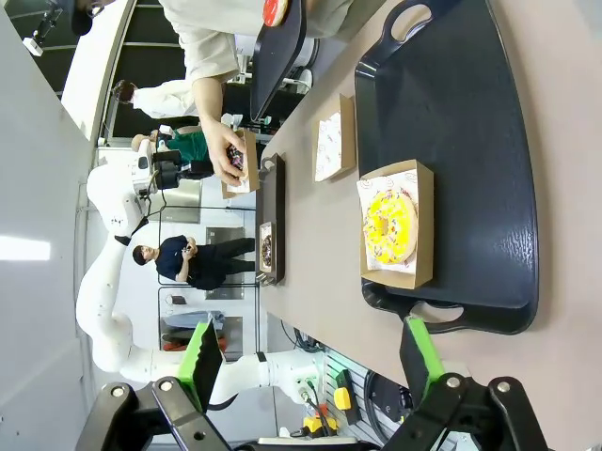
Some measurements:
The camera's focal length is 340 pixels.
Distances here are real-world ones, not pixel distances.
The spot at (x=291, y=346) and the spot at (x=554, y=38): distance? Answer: 3745 millimeters
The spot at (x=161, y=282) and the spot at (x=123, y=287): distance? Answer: 495 millimeters
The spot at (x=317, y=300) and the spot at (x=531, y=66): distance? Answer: 586 millimeters
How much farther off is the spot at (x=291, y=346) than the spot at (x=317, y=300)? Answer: 2938 millimeters
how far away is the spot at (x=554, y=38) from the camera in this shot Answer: 208 millimeters
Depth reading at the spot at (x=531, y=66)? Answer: 238 millimeters
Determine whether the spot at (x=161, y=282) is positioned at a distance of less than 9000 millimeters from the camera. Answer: Yes
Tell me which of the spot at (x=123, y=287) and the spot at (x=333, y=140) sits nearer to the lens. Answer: The spot at (x=333, y=140)
